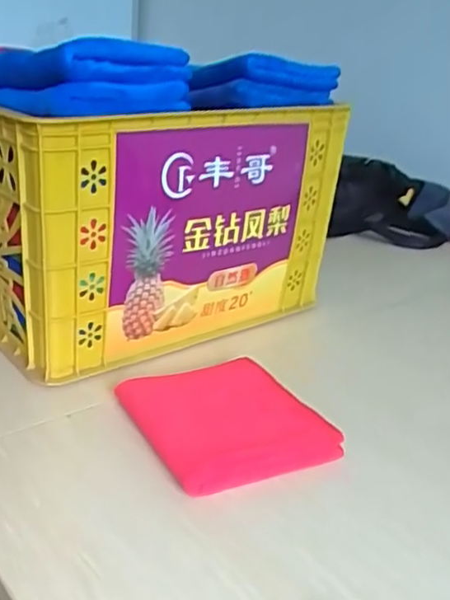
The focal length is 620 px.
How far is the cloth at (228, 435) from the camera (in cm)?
61.2
